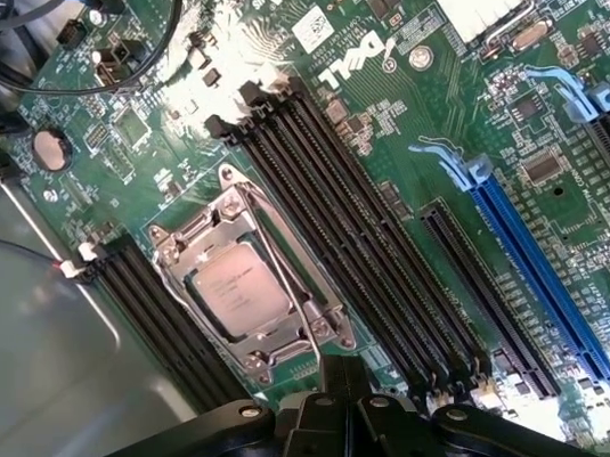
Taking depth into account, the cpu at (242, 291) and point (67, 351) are 0.104 m apart.
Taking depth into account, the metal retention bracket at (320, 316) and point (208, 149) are 0.091 m apart.
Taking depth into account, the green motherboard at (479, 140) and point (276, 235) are 0.092 m apart.
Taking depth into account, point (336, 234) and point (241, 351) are 0.085 m apart.
